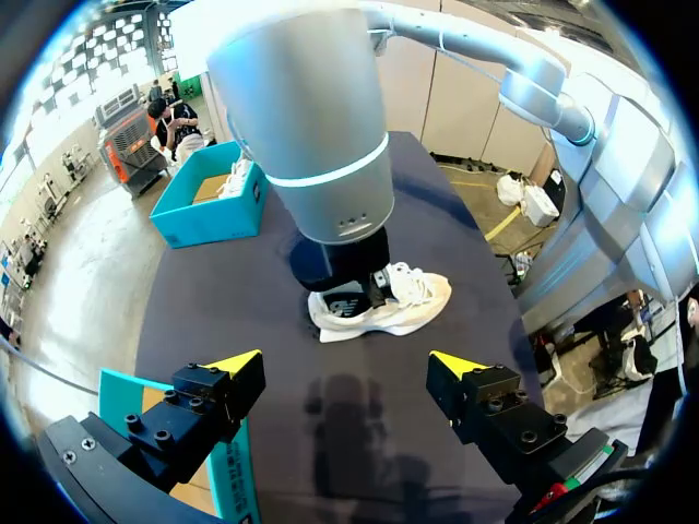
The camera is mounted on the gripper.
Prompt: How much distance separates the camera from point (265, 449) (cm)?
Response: Depth: 30.2 centimeters.

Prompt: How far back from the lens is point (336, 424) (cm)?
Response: 34.0 centimeters from the camera.

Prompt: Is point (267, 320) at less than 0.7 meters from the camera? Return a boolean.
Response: True

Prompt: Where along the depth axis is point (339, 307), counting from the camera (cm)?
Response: The depth is 42.5 centimeters.

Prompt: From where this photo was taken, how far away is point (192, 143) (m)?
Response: Its depth is about 1.513 meters.

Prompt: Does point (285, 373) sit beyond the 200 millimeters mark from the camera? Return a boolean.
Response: True

